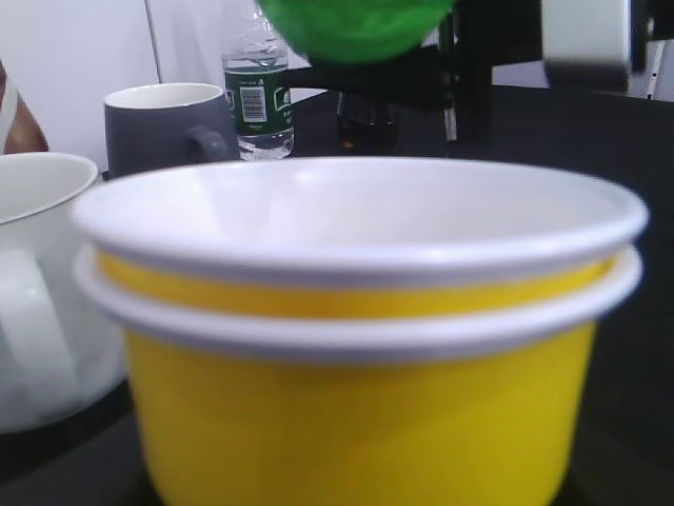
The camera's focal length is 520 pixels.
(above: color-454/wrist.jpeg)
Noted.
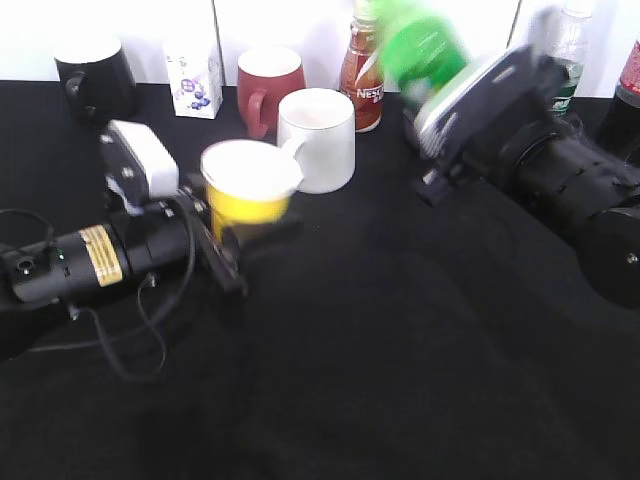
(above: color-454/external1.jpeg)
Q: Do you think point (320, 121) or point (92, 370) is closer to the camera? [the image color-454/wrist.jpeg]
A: point (92, 370)
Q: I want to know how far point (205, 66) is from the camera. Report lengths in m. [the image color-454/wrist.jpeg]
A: 0.501 metres
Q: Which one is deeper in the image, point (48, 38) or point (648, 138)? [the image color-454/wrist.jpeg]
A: point (648, 138)
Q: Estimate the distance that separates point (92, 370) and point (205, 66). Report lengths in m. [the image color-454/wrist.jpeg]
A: 0.385 metres
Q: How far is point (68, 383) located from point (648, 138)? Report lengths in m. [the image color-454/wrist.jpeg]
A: 0.512 metres
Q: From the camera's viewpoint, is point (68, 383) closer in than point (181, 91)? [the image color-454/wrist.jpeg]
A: yes
